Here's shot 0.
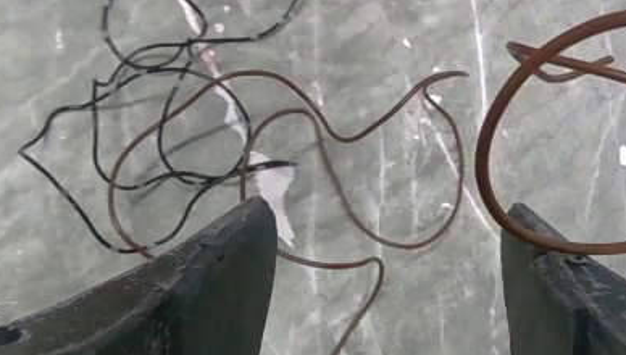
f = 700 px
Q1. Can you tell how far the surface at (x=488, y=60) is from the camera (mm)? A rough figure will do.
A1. 317 mm

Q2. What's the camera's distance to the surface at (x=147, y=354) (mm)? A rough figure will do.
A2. 83 mm

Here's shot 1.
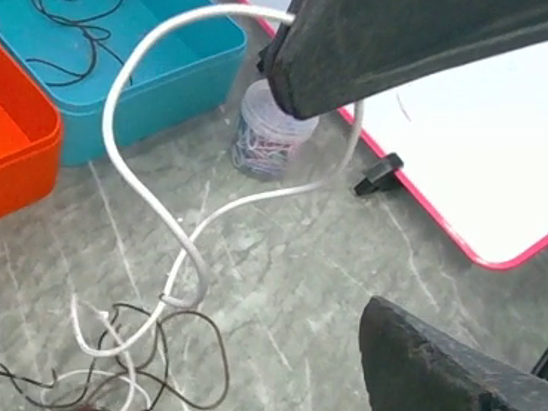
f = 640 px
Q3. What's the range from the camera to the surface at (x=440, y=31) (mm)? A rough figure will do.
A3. 125 mm

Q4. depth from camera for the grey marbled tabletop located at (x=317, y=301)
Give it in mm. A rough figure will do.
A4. 458 mm

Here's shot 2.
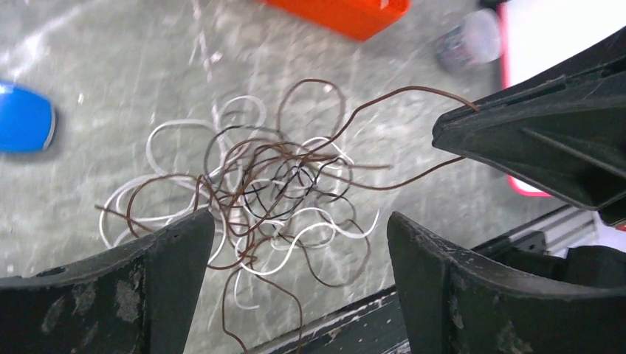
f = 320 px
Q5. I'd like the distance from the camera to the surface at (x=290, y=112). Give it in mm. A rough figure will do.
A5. 303 mm

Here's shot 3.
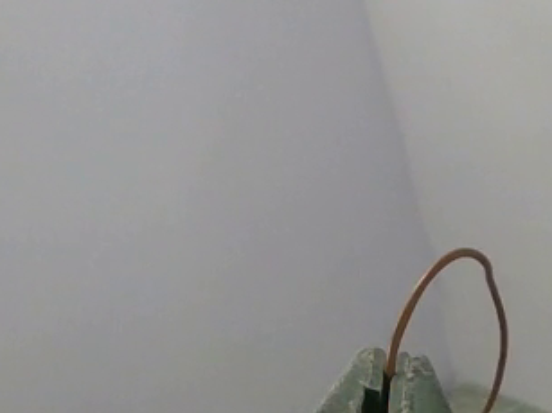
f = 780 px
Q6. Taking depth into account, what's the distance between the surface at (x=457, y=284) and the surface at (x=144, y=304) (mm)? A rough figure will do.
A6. 473 mm

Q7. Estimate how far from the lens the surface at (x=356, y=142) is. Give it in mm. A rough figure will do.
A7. 1078 mm

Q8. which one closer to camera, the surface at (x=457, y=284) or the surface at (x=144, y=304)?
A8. the surface at (x=144, y=304)

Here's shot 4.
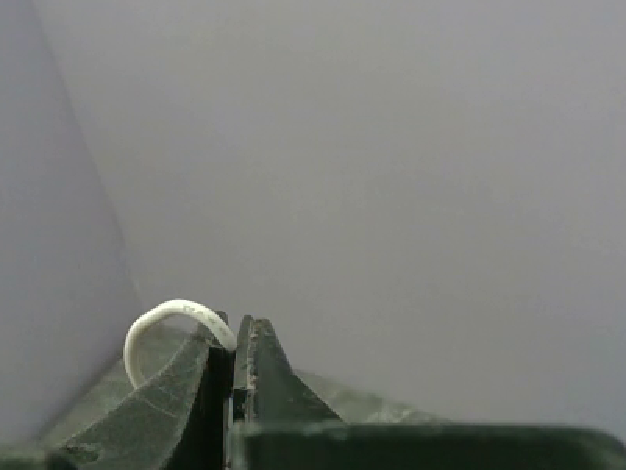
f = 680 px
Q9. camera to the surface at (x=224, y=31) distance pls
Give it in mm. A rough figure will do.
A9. 716 mm

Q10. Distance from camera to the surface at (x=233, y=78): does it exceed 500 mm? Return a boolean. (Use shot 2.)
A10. false

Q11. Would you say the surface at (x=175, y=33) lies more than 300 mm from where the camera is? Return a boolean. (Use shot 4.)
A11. true

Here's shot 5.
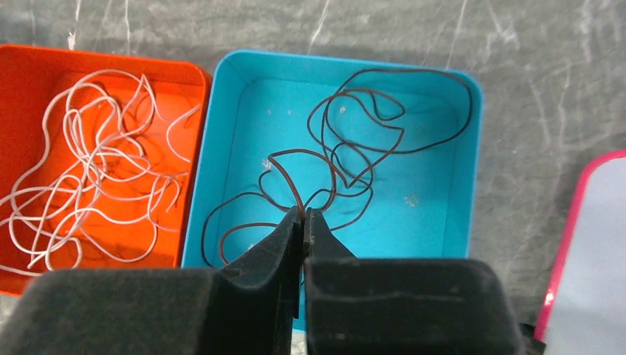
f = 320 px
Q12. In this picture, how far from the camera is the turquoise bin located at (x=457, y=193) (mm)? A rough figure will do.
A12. 231 mm

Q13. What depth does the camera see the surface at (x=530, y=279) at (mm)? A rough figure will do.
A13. 245 mm

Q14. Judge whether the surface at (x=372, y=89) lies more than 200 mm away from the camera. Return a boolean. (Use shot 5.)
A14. true

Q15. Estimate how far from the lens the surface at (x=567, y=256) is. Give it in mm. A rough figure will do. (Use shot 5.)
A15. 224 mm

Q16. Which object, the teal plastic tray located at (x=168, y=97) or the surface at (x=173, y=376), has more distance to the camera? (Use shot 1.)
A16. the teal plastic tray located at (x=168, y=97)

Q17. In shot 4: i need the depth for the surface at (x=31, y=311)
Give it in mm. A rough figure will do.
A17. 901 mm

